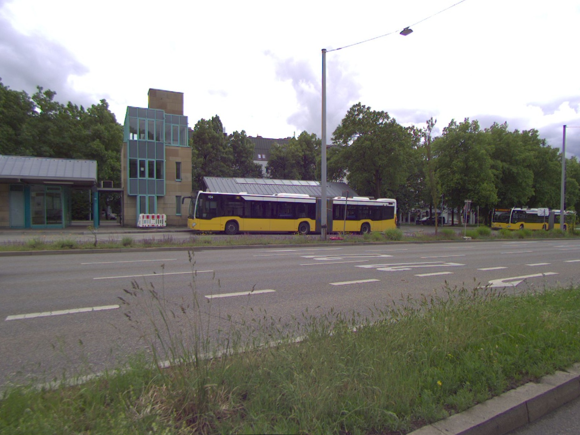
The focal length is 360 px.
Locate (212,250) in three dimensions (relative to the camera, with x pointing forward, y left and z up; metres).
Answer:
(14.64, 3.23, -1.32)

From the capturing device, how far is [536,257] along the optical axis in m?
14.8

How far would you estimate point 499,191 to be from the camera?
5785cm

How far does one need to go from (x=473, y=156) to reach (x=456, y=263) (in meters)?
46.5

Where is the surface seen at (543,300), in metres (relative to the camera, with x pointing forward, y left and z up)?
(5.49, -3.76, -1.19)

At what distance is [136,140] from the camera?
26.3 m

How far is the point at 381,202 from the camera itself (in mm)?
31454

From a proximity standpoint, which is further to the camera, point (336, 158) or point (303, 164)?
point (303, 164)

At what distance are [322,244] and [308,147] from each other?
4298 centimetres

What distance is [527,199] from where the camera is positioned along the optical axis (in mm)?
62444

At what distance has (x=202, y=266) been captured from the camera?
10556 millimetres

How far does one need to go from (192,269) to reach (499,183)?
5665cm

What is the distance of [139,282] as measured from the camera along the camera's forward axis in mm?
7556

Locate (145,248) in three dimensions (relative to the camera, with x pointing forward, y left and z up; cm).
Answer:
(1473, 611, -127)

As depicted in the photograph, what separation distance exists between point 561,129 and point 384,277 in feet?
131

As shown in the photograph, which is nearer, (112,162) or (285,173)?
(112,162)

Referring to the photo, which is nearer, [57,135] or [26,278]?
[26,278]

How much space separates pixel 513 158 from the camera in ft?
181

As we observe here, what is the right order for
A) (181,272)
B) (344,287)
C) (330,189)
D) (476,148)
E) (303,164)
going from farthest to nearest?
1. (303,164)
2. (476,148)
3. (330,189)
4. (181,272)
5. (344,287)

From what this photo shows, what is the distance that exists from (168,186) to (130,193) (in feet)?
9.50

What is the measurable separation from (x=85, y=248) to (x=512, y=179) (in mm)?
58497

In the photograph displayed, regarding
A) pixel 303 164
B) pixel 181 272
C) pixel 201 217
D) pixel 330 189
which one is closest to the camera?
pixel 181 272

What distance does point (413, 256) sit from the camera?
46.2ft
